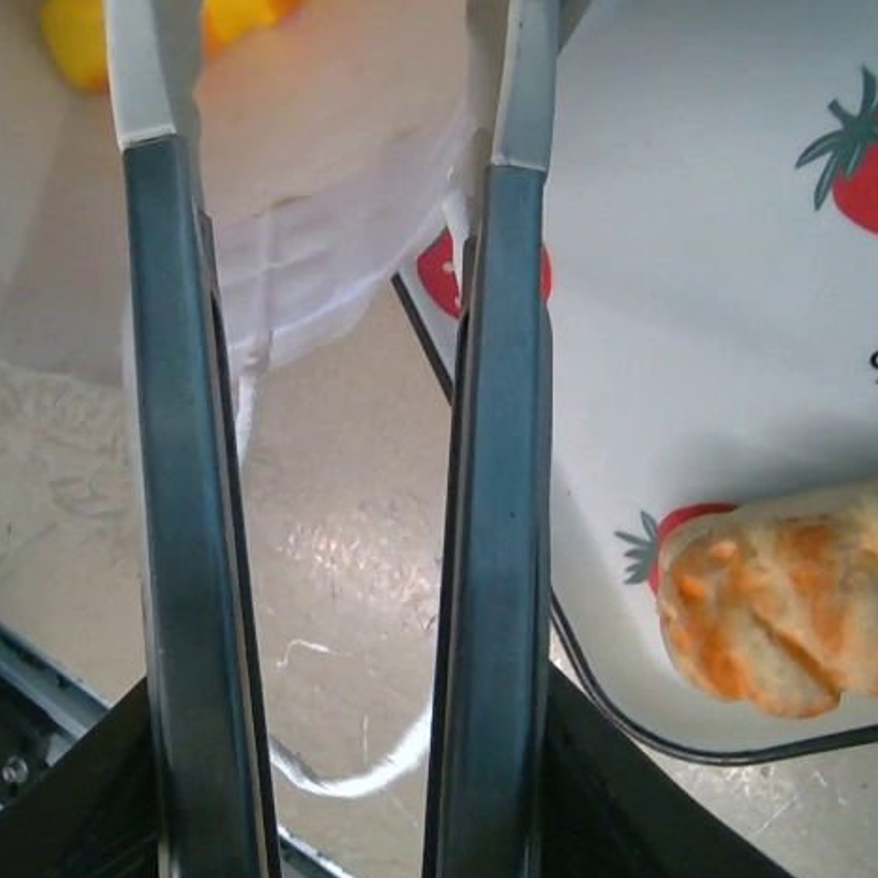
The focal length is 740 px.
### Estimate the distance from the fingertips to the croissant.
Around 6.4 inches

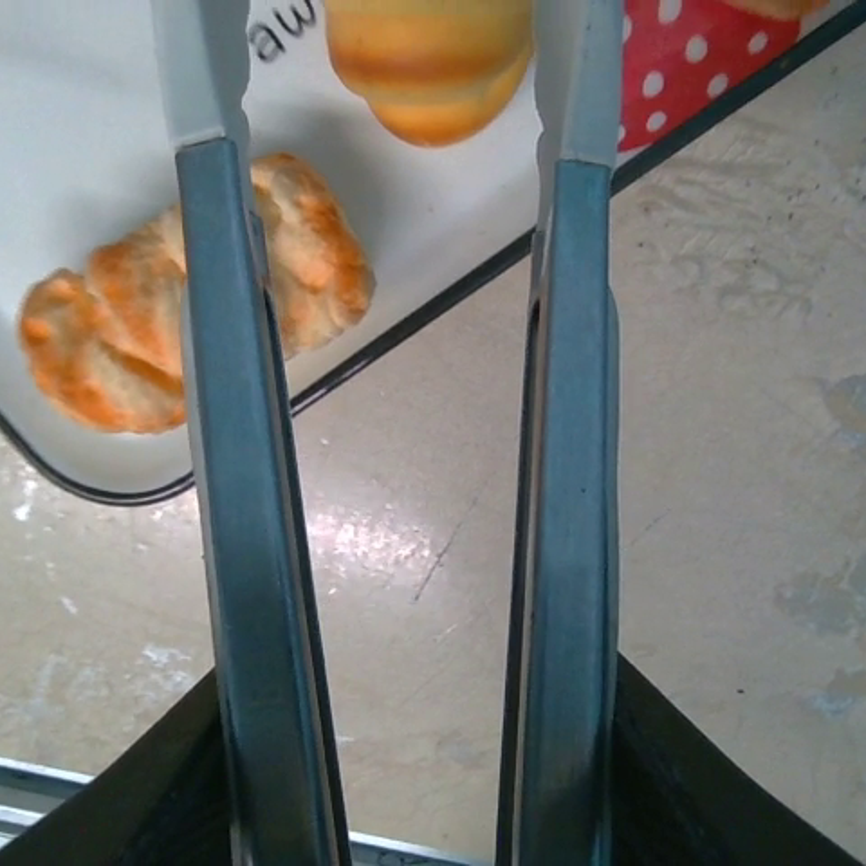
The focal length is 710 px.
### Estimate the distance from the fingertips to the brown croissant at column 96, row 329.
Around 6.7 inches

